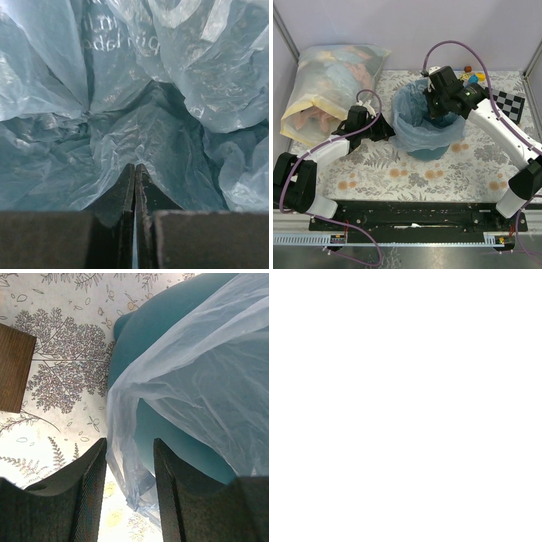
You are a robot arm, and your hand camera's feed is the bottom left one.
- Distance, please: fingertips to the bag at (x=260, y=368).
A. 8.1cm B. 3.8cm
- A
- gripper to the brown wooden block at (x=5, y=367): go left or go right?
A. right B. left
- B
- Along the approach vector, what's the offset from the TCP to the brown wooden block at (x=5, y=367)?
A. 5.1cm B. 1.2cm C. 2.0cm D. 3.2cm
- A
